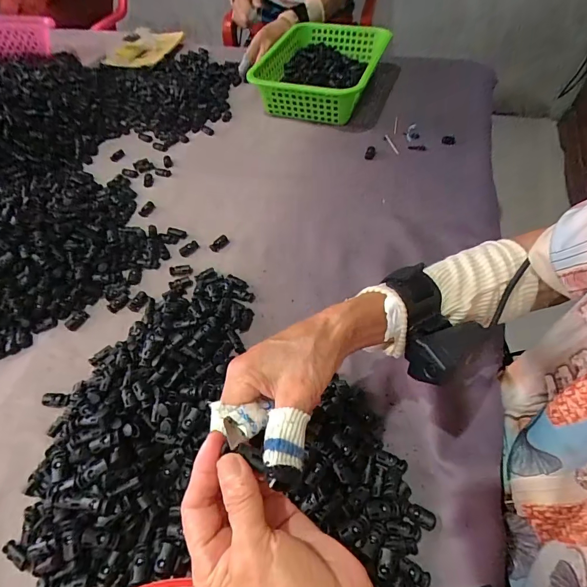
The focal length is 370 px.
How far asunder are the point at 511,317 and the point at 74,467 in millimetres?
417

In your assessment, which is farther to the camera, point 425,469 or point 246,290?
point 246,290

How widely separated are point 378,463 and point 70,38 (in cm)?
135.8

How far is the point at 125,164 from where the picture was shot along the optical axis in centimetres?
65.9

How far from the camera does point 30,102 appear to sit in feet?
2.190

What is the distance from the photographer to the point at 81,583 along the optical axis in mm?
285

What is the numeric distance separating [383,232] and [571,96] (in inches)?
57.42

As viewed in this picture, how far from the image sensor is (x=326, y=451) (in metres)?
0.338

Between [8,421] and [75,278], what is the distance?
176 millimetres

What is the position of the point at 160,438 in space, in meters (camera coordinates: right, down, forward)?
(-0.123, 0.133, 0.343)

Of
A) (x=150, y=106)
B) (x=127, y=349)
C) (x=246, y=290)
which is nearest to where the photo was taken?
(x=127, y=349)

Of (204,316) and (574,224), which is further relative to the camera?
(204,316)

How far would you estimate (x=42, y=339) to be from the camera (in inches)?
17.60

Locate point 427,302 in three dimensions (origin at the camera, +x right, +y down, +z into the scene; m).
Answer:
(0.106, 0.007, 0.294)

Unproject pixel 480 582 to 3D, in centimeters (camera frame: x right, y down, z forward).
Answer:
(13.6, 21.0, 27.0)

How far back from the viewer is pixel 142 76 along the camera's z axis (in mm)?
813

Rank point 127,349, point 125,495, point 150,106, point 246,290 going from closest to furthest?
point 125,495 → point 127,349 → point 246,290 → point 150,106

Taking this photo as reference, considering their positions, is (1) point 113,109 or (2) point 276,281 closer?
(2) point 276,281

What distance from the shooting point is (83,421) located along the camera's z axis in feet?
1.144

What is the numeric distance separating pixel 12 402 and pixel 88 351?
0.285 feet

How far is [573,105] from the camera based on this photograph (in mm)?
1449

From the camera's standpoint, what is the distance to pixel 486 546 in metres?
0.279

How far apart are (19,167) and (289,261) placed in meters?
0.484
